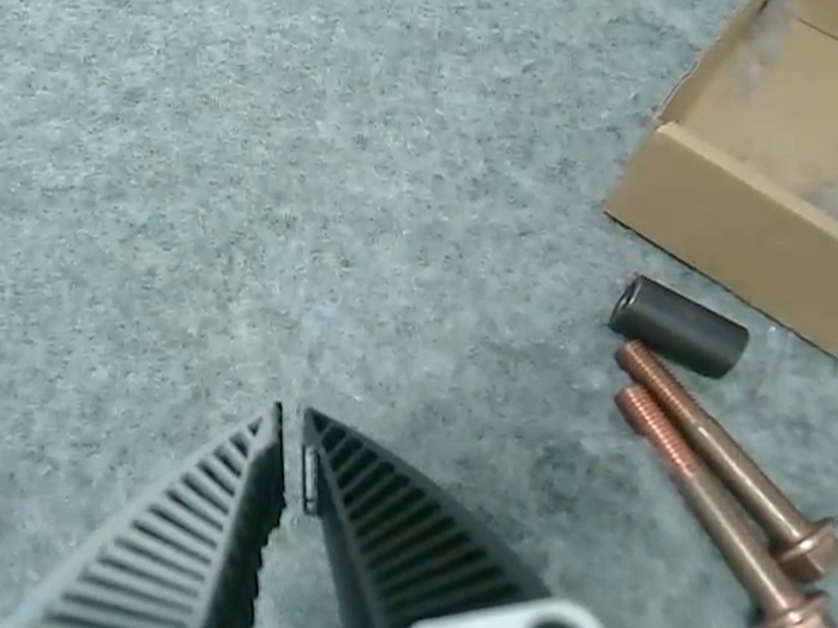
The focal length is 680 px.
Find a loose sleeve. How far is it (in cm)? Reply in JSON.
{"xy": [676, 325], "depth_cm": 18.3}
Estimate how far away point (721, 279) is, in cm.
19.9
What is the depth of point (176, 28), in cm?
23.9
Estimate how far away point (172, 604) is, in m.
0.082
